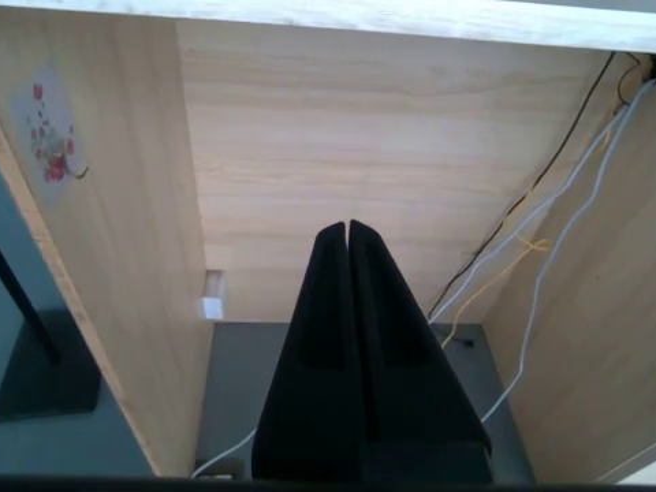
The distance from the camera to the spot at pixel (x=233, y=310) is 42.2 inches.
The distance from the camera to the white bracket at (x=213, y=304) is 36.2 inches.
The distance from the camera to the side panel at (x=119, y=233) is 16.8 inches.
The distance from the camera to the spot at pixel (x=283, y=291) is 41.0 inches.
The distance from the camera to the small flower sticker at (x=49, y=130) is 11.5 inches.
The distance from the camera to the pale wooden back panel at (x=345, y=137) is 30.4 inches.
